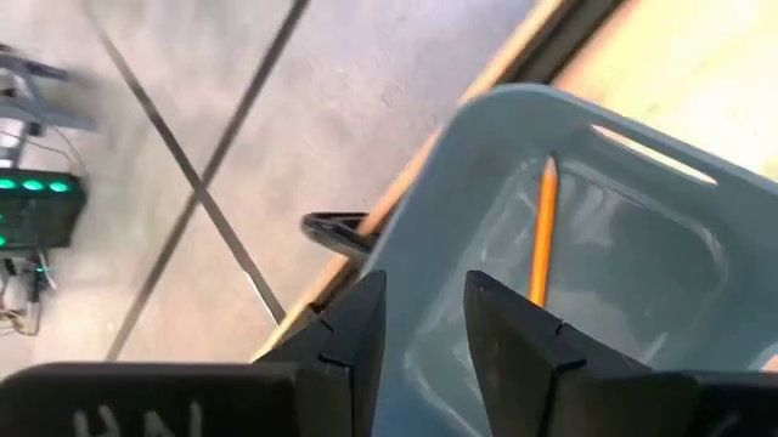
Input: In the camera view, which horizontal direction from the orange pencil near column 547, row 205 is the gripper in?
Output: left
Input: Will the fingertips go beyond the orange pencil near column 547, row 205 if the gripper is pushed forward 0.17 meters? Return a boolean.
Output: True
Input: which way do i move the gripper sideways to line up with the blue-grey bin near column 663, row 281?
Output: right
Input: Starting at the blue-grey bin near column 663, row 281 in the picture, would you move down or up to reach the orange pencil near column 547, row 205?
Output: up
